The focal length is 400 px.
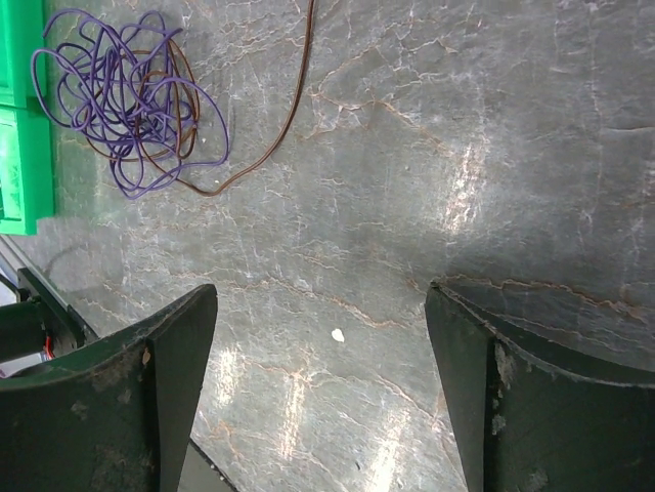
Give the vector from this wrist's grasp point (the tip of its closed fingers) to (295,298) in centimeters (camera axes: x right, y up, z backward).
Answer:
(-1.3, -0.8, -5.3)

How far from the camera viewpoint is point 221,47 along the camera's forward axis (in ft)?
0.691

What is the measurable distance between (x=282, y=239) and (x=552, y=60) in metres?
0.133

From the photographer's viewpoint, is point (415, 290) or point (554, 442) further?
point (415, 290)

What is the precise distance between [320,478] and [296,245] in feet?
0.409

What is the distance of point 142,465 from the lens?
8.9 centimetres

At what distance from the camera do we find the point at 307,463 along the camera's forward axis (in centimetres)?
21.6

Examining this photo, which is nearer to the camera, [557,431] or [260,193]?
[557,431]

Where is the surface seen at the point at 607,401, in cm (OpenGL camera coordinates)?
(3.9, -2.2, -5.5)

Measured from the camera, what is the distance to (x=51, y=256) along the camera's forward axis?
0.451 metres

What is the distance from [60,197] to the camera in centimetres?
40.3

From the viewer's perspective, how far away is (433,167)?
0.478 feet

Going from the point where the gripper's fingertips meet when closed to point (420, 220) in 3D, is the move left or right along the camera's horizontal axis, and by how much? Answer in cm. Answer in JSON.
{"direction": "right", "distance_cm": 3.8}

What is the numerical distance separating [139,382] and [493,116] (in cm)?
12.7

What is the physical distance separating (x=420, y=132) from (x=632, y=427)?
0.378 ft

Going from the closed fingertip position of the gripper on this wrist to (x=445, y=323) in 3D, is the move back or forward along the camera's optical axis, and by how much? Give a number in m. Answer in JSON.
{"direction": "back", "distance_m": 0.023}

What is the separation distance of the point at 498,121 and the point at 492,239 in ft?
0.127

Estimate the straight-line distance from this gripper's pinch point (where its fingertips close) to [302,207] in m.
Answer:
0.056

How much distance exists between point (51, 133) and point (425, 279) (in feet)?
1.343

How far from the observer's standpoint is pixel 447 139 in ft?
0.461

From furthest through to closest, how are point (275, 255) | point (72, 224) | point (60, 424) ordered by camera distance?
point (72, 224)
point (275, 255)
point (60, 424)

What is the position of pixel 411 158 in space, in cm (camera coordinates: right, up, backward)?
(3.2, 3.3, -15.0)

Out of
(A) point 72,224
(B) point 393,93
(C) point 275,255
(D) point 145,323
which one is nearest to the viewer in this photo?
(D) point 145,323

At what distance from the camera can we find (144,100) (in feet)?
0.833

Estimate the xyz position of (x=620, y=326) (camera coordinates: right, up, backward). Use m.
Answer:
(0.086, -0.023, -0.116)

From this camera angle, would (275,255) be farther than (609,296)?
Yes

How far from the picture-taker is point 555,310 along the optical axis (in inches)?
4.98
